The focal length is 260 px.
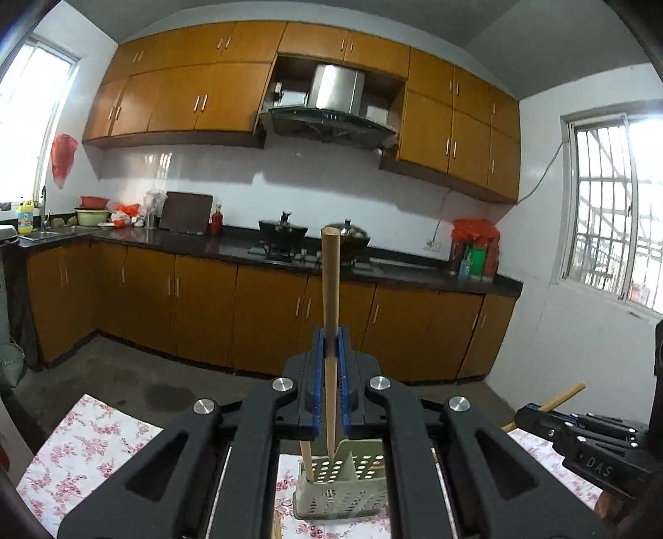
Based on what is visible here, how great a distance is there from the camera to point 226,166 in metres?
1.673

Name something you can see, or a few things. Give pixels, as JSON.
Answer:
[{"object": "wooden chopstick", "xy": [330, 290]}, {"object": "floral tablecloth", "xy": [91, 448]}, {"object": "green perforated holder", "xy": [344, 494]}]

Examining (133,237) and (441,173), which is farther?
(441,173)

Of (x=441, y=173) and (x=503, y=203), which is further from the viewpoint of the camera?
(x=503, y=203)

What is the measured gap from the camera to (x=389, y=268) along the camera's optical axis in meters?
1.605

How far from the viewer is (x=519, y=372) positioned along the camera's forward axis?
1.338 meters

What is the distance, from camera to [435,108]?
138.5 centimetres

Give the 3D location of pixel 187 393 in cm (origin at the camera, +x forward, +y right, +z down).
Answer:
(112.0, -78.5, 68.0)

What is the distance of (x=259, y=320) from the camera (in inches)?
52.56

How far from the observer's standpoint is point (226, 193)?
170.9 cm

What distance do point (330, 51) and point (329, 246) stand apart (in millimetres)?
1831

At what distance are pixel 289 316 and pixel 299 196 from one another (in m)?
0.884

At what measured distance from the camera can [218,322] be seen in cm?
131.1

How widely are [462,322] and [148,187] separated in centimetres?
255.7

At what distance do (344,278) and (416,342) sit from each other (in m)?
0.625

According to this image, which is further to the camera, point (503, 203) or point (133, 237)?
point (503, 203)

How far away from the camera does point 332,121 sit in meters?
1.306

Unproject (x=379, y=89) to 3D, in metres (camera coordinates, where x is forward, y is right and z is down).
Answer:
(1.542, 0.367, -1.343)
